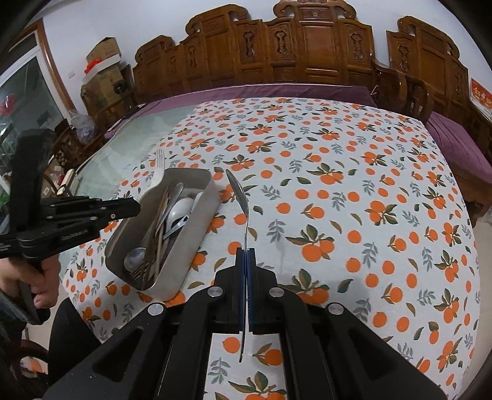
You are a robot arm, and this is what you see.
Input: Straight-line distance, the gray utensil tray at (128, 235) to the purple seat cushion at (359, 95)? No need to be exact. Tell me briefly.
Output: Around 45 inches, point to point.
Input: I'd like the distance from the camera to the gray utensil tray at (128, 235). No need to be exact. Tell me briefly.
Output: 11 inches from the camera.
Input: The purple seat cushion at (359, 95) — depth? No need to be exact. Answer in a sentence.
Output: I'd estimate 29 inches.
